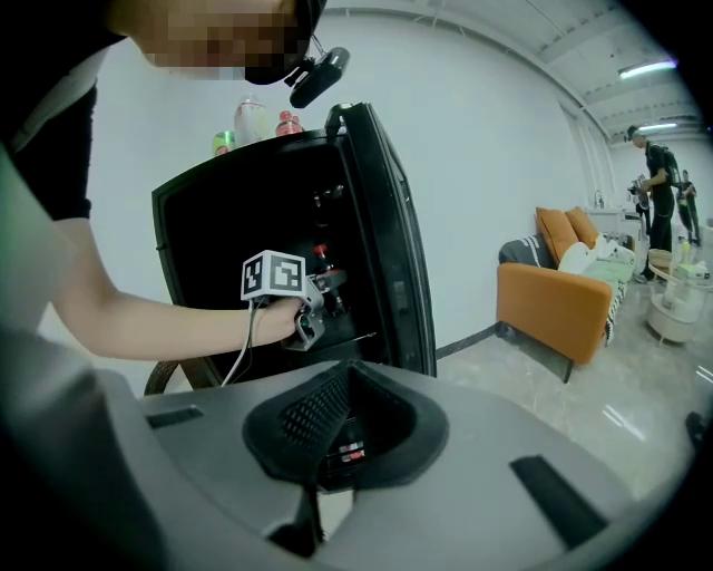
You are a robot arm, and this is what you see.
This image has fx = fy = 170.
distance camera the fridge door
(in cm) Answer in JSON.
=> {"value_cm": 21.6}
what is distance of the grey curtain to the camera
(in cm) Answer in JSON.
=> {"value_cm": null}
